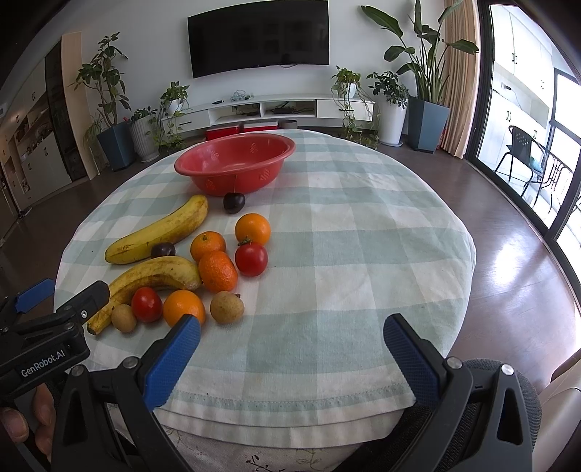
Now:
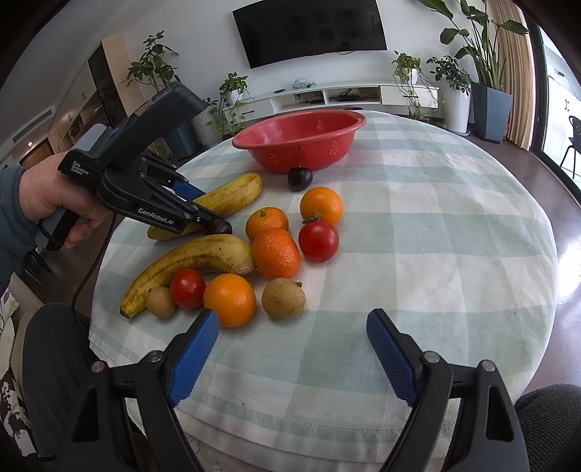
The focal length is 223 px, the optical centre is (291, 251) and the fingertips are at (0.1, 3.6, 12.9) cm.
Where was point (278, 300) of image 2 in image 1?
[223, 309]
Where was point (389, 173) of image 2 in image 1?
[312, 195]
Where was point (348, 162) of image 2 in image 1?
[277, 185]
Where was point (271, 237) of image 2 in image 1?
[213, 259]
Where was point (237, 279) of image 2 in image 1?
[189, 293]
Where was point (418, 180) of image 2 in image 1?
[337, 202]
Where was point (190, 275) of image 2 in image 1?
[148, 293]
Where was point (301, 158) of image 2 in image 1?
[236, 184]
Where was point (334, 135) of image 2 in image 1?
[265, 164]
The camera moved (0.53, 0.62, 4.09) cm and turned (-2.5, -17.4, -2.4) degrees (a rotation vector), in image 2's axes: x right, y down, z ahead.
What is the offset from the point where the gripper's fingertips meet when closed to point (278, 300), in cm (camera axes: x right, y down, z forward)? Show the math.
In image 1: (223, 309)
Lens distortion: too large to triangulate
Estimated depth ≈ 13.5 cm
Right of the camera = (x - centre x) * depth / focal length = (278 - 291) * 13.5 / 223 = -0.8 cm
Down from the camera = (y - centre y) * depth / focal length = (300 - 251) * 13.5 / 223 = 3.0 cm
Offset = (right, down, depth) - fingertips = (-0.8, 3.0, 13.5) - (0.1, 3.6, 12.9) = (-0.9, -0.6, 0.6) cm
Is that point where the fingertips would close? maybe
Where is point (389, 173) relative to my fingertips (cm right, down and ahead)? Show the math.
In image 1: (312, 195)
Lens distortion: too large to triangulate
Estimated depth ≈ 24.3 cm
Right of the camera ≈ 12.0 cm
Down from the camera ≈ -9.6 cm
Offset = (right, down, depth) - fingertips = (12.0, -9.6, 24.3) - (0.1, 3.6, 12.9) = (11.9, -13.2, 11.4) cm
Is that point where the fingertips would close? no
